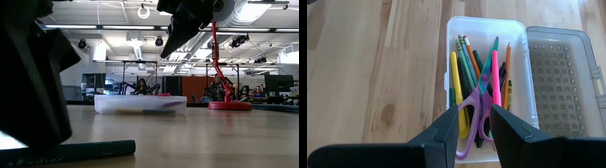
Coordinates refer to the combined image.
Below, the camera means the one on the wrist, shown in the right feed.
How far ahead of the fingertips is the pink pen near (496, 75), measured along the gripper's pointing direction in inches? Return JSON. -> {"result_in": 5.0}
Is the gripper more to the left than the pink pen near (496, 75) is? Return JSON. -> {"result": true}
